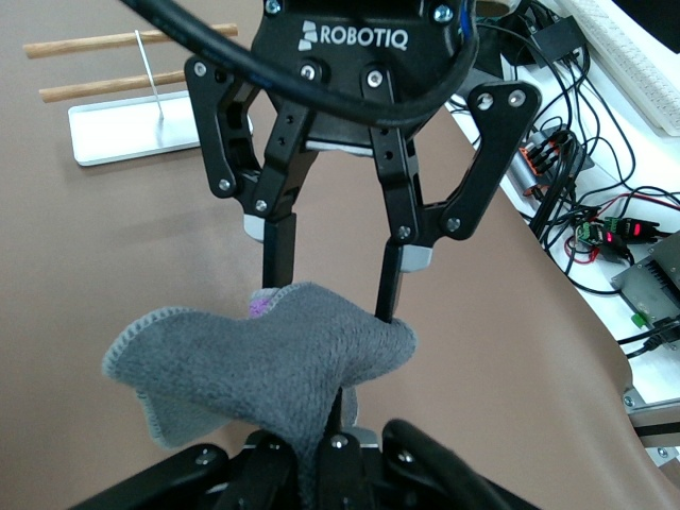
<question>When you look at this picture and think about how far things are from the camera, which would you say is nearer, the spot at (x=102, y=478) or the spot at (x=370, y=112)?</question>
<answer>I'd say the spot at (x=370, y=112).</answer>
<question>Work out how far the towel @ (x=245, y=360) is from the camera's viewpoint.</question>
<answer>Maybe 134 millimetres.</answer>
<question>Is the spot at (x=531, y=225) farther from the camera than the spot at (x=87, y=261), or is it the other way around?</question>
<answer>The spot at (x=531, y=225) is farther.</answer>
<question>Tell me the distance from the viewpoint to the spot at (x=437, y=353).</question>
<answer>471 millimetres from the camera.</answer>
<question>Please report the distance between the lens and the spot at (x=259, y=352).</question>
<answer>Close to 138 millimetres.</answer>
